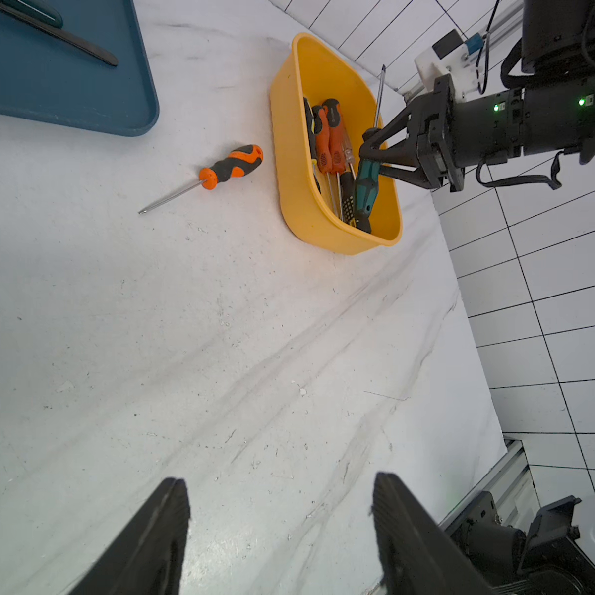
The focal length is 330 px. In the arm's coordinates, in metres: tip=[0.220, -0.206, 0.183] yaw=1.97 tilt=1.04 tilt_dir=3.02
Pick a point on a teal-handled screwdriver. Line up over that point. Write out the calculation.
Teal-handled screwdriver: at (365, 189)
Where the gripper would land: (105, 462)
Offset right in the picture: about 0.215 m
Offset up in the picture: about 0.262 m
Picture right, in the arm's axes = (cos(yaw), sin(yaw)) = (cos(1.97), sin(1.97)) = (-0.389, 0.921)
Picture up, in the arm's axes = (-sin(yaw), cos(yaw)) = (-0.921, -0.389)
Move = offset right * picture right + offset up * picture up = 0.215 * (-0.389, 0.921) + 0.262 * (-0.921, -0.389) = (-0.325, 0.096) m
Target = tip + move = (0.220, -0.206) + (-0.325, 0.096) = (-0.105, -0.110) m
Length of the move = sqrt((-0.325)^2 + 0.096^2) = 0.339 m
Already lined up (within 0.02 m)? 0.339 >= 0.02, so no
